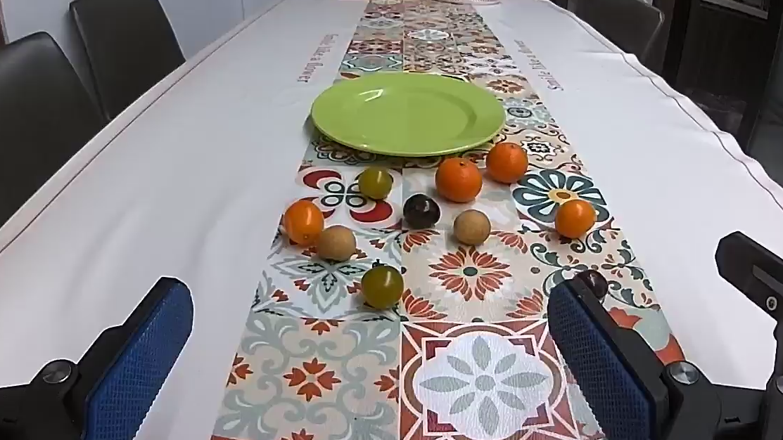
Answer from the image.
### will need to grip the orange tomato at (459, 180), how wide is it
In cm, please. Digits only.
4.1

### distance from the green tomato at (376, 183) to the green plate at (392, 114) (cm)? Digits only.
16.7

### What depth does the camera see the green tomato at (376, 183) at (cm)? Digits only.
36.9

### Determine whether the green plate at (392, 114) or the orange tomato at (459, 180) is closer to the camera.
orange tomato

